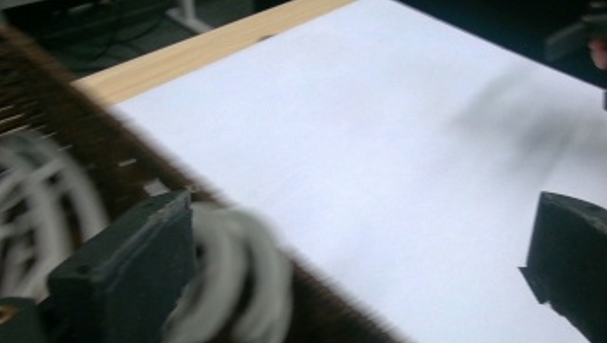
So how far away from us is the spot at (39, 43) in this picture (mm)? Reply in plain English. The distance from the camera to the spot at (39, 43) is 1751 mm.
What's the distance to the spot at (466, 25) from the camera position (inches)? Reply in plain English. Relative to the camera, the spot at (466, 25) sits at a depth of 29.4 in.
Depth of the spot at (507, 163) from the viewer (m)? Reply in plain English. The spot at (507, 163) lies at roughly 0.412 m from the camera.
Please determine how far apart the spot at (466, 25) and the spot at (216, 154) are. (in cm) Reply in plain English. In the real scene, the spot at (466, 25) and the spot at (216, 154) are separated by 60.9 cm, point to point.
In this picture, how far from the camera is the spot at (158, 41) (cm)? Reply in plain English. The z-distance from the camera to the spot at (158, 41) is 185.6 cm.
